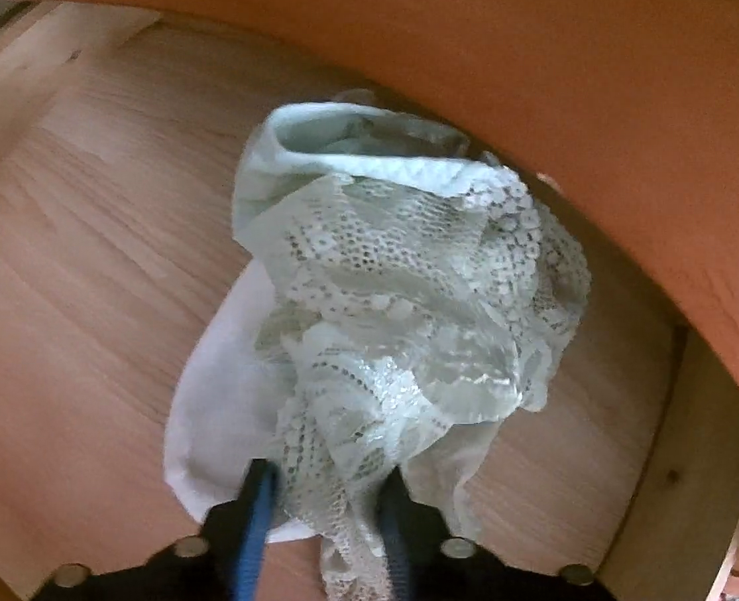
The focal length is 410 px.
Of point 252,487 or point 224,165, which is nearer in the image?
point 252,487

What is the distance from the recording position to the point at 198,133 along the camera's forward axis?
0.144 m

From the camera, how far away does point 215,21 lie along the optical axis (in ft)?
0.525

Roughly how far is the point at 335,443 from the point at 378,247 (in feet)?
0.184

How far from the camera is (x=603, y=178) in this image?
0.434 feet

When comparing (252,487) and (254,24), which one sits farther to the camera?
(254,24)

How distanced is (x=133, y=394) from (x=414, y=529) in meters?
0.094

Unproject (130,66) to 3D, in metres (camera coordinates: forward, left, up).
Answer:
(0.152, 0.111, 0.123)

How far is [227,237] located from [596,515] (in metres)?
0.174

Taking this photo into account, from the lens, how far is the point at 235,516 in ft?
0.248

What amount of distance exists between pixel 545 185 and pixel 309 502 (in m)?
0.153

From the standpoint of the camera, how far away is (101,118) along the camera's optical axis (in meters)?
0.140

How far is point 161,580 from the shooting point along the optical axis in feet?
0.176

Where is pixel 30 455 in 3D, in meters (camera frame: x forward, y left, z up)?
(0.099, 0.119, -0.050)

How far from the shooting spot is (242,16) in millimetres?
151

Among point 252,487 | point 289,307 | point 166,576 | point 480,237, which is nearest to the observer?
point 166,576

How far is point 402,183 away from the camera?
0.430ft

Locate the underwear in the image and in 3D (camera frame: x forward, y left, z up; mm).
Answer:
(379,321), at (106, -3, -5)

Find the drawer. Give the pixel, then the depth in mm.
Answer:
(48,308), 112 mm
